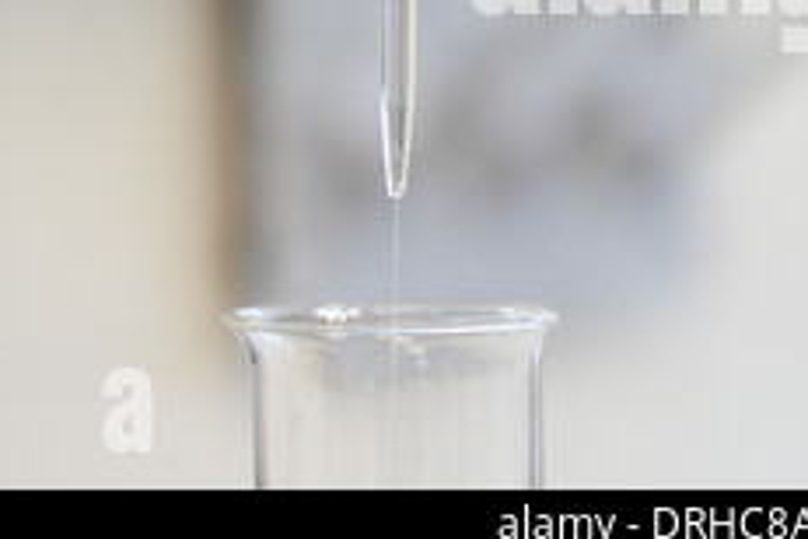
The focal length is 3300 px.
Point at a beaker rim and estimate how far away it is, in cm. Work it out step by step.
Position in the image: (393, 320)
Endpoints: (225, 320), (557, 320)
Apparent size = 557 − 225 = 332 px
Physical size ≈ 7.2 cm
Depth = focal length × physical size ÷ apparent size = 3300 × 7.2 ÷ 332 = 71.6 cm
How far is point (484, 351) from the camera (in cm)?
71.4
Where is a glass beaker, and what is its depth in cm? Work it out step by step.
Position in the image: (397, 397)
Endpoints: (253, 393), (540, 400)
Apparent size = √((540 − 253)² + (400 − 393)²) = 287 px
Physical size ≈ 6.2 cm
Depth = focal length × physical size ÷ apparent size = 3300 × 6.2 ÷ 287 = 71.3 cm
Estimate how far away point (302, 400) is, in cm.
71.0
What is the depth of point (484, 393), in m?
0.713
